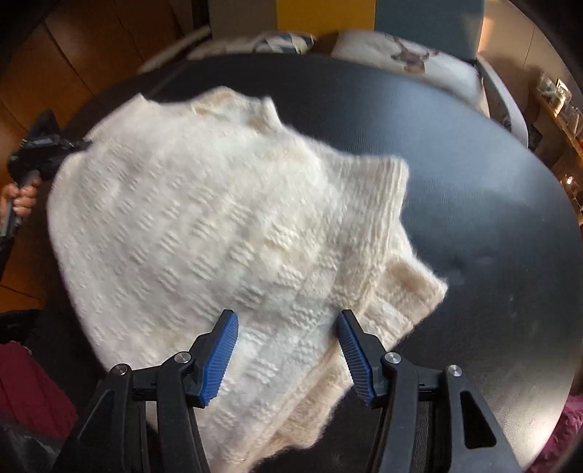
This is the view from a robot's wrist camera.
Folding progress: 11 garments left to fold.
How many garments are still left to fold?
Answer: There are 11 garments left to fold.
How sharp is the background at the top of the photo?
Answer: Blurry and out of focus
Along the viewing direction, how far away is the cream knitted sweater at [219, 226]?
Answer: about 14.6 centimetres
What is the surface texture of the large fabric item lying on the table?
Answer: It has a soft, nubbly texture with small wrinkles and folds.
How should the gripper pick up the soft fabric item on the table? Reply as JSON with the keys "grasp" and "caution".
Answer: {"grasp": "pinch a raised fold or a loose edge", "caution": "lift slowly so the fabric does not bunch up or slip"}
